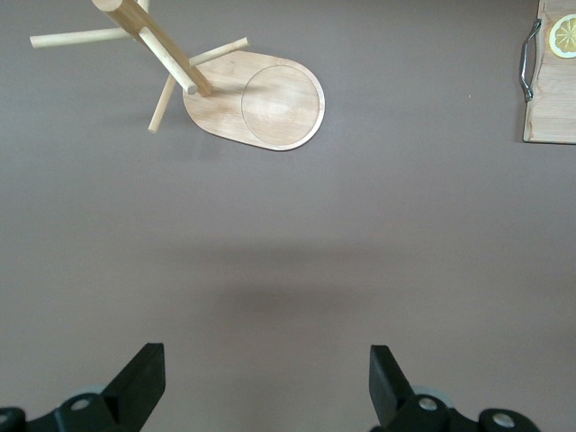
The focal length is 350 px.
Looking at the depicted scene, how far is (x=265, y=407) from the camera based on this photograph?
606 mm

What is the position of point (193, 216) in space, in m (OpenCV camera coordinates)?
(-0.156, -0.006, 0.562)

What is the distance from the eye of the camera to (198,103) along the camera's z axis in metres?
0.533

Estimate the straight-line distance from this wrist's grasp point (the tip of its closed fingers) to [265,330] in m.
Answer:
0.442

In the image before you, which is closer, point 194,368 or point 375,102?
point 375,102

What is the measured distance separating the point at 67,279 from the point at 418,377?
0.616 metres

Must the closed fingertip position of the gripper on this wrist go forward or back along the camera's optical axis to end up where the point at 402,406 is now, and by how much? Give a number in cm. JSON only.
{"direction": "back", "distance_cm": 5.5}

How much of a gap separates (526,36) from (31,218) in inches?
32.52

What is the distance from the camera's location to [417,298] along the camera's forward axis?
577mm

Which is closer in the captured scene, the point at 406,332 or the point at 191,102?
the point at 191,102

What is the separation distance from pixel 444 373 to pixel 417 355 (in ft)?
0.193

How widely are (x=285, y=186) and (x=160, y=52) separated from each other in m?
0.297

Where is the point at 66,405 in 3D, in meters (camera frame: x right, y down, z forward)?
(-0.067, 0.056, 0.104)

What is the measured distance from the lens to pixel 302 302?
580mm

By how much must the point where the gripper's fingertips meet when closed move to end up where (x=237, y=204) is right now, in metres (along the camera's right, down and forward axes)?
(-0.075, -0.086, 0.394)

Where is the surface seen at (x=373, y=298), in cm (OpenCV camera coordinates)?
(13.8, 13.0, 57.8)

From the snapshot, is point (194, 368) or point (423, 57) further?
point (194, 368)

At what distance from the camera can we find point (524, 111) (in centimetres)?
53.5

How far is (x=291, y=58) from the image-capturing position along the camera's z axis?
0.528 metres

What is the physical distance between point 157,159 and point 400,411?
53.1 centimetres

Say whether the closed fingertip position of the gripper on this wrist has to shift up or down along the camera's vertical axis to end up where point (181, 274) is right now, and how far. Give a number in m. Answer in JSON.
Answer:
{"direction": "down", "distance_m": 0.029}

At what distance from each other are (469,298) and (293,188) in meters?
0.344

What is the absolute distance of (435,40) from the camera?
522mm

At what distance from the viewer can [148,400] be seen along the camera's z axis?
13.5 cm

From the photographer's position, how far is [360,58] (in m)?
0.527
